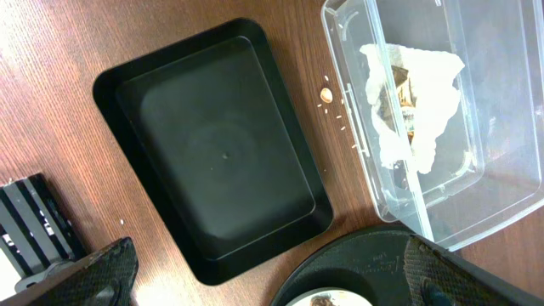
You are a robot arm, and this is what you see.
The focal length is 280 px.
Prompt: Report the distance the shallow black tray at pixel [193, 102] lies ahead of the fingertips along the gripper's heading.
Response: Around 0.252 meters

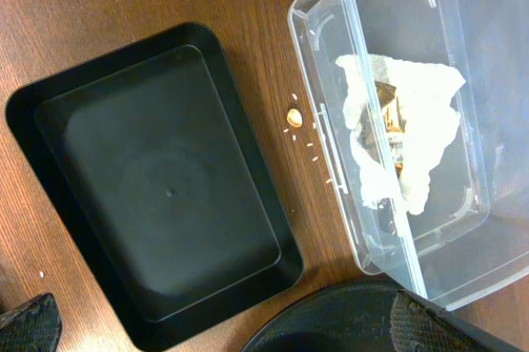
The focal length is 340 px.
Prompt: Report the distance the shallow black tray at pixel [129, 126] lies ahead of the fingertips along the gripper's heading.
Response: Around 0.251 meters

